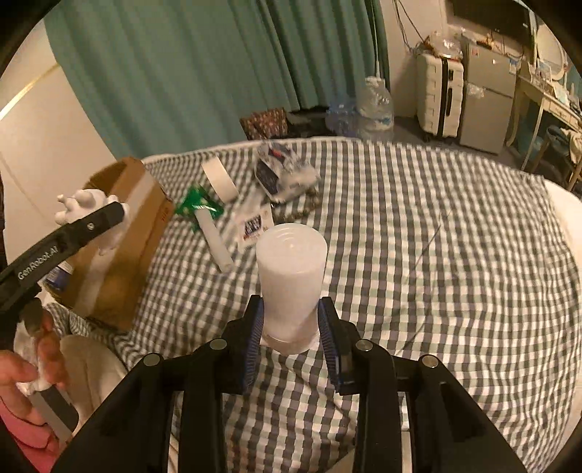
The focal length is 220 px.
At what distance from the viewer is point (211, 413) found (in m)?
0.043

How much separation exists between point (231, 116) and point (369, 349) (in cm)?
144.4

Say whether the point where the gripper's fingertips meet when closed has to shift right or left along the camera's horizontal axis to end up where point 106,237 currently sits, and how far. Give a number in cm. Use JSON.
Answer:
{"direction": "left", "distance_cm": 15.5}

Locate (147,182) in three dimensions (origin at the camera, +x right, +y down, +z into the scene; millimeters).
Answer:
(-255, -108, 329)

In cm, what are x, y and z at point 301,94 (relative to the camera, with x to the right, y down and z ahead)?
(9.1, -133.4, 168.5)

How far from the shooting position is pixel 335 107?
4.397 feet

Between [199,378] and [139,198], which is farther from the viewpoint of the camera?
[139,198]

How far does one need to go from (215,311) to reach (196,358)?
22.3cm

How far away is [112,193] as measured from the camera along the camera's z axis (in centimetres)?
25.9

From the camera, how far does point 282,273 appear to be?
0.312 ft

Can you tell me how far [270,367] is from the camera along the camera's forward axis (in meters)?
0.218

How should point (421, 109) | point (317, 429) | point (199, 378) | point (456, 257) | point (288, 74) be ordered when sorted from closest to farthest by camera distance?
point (199, 378) < point (317, 429) < point (456, 257) < point (421, 109) < point (288, 74)

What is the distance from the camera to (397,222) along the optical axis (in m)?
0.272

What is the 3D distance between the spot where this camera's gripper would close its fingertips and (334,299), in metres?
0.128

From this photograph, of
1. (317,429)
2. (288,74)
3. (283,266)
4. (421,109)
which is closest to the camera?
(283,266)

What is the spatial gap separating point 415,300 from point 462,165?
0.836 ft

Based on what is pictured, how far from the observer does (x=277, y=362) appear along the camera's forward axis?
21.8 centimetres

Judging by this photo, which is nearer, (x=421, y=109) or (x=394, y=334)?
(x=394, y=334)

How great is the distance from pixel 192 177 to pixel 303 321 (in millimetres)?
447

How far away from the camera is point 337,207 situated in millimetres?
311

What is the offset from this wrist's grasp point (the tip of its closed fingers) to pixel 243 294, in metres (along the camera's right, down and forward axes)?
(-0.061, 0.029, 0.149)

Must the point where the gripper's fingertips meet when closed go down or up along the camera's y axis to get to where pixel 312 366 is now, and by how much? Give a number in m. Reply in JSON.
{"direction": "down", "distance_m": 0.087}

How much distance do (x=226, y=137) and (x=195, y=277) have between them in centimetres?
115.4

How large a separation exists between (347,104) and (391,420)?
167.8 cm

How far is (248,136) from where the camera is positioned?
146.6cm

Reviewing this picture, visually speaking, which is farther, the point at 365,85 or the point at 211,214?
the point at 365,85

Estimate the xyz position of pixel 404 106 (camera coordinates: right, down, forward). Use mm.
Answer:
(918, -1108, 1397)
